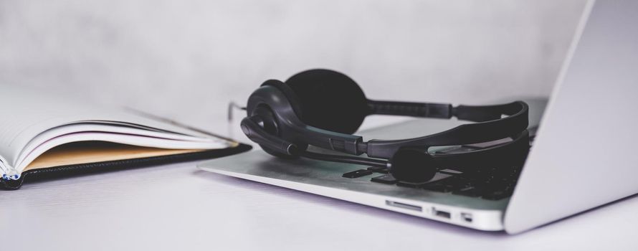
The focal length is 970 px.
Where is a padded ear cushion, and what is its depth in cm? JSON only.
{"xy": [330, 100], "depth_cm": 63.7}
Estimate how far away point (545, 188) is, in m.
0.45
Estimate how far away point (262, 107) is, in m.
0.61
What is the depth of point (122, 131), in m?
0.62
